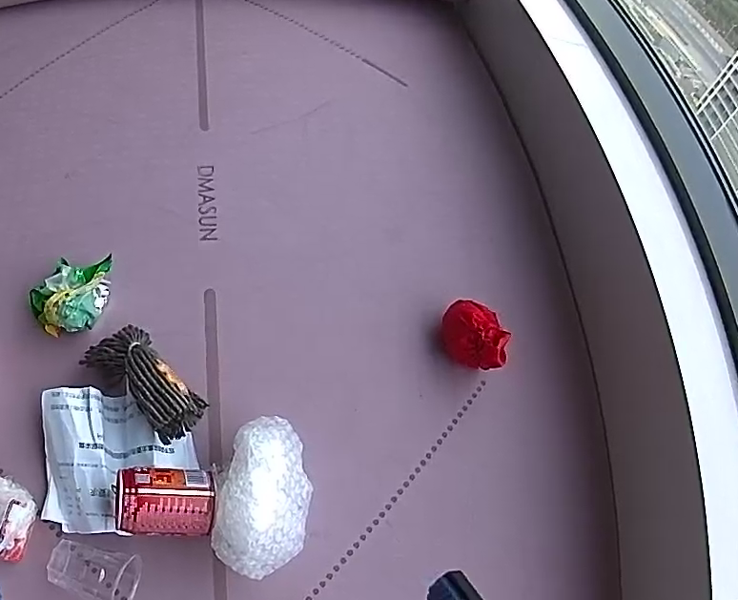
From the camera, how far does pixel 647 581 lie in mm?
583

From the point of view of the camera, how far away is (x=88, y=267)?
2.126 ft

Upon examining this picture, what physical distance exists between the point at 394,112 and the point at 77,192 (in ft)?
1.578

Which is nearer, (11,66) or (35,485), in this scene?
(35,485)

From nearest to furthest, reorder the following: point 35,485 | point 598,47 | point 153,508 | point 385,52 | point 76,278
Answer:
point 153,508 < point 35,485 < point 76,278 < point 598,47 < point 385,52

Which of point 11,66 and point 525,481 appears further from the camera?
point 11,66

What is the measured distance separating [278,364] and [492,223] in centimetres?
37.8

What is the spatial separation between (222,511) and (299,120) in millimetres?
575

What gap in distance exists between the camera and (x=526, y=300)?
2.546 feet

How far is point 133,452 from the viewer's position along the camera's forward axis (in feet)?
1.771

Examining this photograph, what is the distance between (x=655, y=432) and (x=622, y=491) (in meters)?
0.098

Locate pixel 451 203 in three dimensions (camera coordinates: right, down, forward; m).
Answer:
(0.120, -0.137, 0.822)

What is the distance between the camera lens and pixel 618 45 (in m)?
0.832

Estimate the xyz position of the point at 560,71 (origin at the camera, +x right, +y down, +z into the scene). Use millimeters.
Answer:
(296, -342, 793)

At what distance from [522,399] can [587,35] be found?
2.014ft

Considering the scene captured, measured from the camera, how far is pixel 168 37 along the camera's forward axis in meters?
0.878

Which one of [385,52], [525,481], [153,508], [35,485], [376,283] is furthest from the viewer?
[385,52]

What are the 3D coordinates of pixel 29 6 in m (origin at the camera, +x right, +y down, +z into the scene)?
(-0.575, -0.594, 0.876)

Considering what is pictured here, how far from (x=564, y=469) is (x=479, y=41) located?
0.764 meters

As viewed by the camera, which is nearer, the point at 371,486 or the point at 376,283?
the point at 371,486

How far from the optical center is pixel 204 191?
73.7cm

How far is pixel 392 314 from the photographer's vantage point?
28.08 inches

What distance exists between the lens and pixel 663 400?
60.9 centimetres
